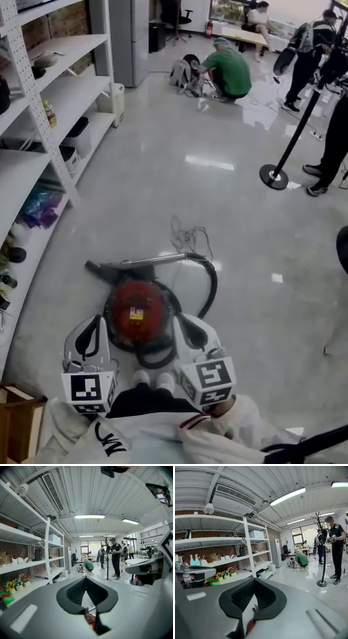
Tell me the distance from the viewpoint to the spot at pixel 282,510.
Around 232cm.
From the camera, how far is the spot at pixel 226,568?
The camera is 130cm from the spot at pixel 226,568.
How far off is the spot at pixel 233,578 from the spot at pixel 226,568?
That's roughly 48cm.
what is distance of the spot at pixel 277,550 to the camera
Maybe 272cm.
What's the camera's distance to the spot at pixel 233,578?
Approximately 100cm.
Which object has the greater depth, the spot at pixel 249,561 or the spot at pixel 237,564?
The spot at pixel 249,561 is the more distant one.
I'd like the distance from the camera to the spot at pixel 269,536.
Maybe 344cm.
